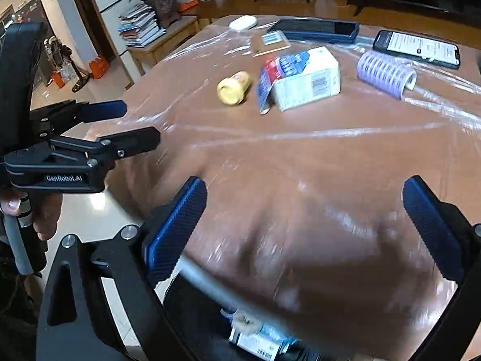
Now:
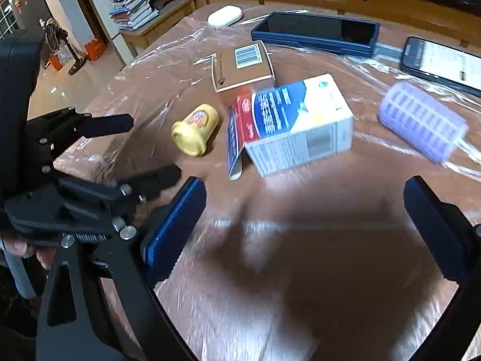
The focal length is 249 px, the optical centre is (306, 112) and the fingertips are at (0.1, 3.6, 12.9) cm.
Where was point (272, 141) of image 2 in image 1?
[290, 79]
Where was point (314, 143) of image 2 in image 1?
[316, 84]
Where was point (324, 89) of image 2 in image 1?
[321, 53]
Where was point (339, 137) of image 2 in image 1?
[331, 81]
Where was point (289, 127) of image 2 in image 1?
[300, 71]
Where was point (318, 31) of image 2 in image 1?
[316, 28]
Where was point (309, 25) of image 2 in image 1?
[310, 25]
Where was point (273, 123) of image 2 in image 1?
[291, 70]
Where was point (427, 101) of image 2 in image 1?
[387, 59]
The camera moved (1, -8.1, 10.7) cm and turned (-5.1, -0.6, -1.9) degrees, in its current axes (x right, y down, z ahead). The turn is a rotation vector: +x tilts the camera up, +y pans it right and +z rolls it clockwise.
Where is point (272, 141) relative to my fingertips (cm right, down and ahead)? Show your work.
Match in image 1: (290, 79)
Lens distortion: small
Corrected for the turn = (290, 79) rotated by (5.1, 0.6, 1.9) degrees = (294, 56)
Parallax in y = 56 - 141 = -85 px
Pixels from centre = 56 - 112 = -56 px
Depth = (focal length · move down - pixels from centre · move ahead) / parallax = (249 · (-8.1) - (-56) · 10.7) / (-85) = (-2016.9 - (-599.2)) / (-85) = -1417.7 / (-85) = 16.7 cm
Right of the camera = (x - centre x) · depth / focal length = (272 - 306) · 16.7 / 249 = -2.3 cm
Down from the camera = (y - centre y) · depth / focal length = (141 - 112) · 16.7 / 249 = 1.9 cm
Offset = (right, down, depth) - fingertips = (-2.3, 1.9, 16.7) - (0.1, 3.6, 12.9) = (-2.4, -1.7, 3.8) cm
Between the fingers? no
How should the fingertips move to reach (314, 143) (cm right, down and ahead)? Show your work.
Match in image 1: (316, 84)
Lens distortion: small
Corrected for the turn = (316, 84) rotated by (5.1, 0.6, 1.9) degrees = (320, 62)
Parallax in y = 62 - 143 = -81 px
Pixels from centre = 62 - 112 = -50 px
Depth = (focal length · move down - pixels from centre · move ahead) / parallax = (249 · (-8.1) - (-50) · 10.7) / (-81) = (-2016.9 - (-535)) / (-81) = -1481.9 / (-81) = 18.3 cm
Right of the camera = (x - centre x) · depth / focal length = (314 - 306) · 18.3 / 249 = 0.6 cm
Down from the camera = (y - centre y) · depth / focal length = (143 - 112) · 18.3 / 249 = 2.3 cm
Offset = (right, down, depth) - fingertips = (0.6, 2.3, 18.3) - (0.1, 3.6, 12.9) = (0.5, -1.3, 5.4) cm
Between the fingers? no
